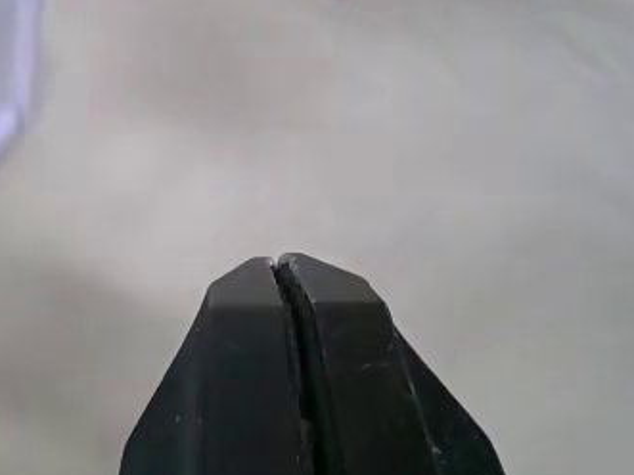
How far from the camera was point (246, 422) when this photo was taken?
0.209 feet

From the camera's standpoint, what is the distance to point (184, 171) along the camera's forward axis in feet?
0.912

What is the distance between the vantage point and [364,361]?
7.2 centimetres

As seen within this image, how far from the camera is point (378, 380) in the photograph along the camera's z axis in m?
0.070

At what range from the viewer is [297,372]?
7.1cm

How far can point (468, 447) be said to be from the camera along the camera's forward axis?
0.220ft

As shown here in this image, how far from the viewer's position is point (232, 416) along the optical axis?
6.4 centimetres
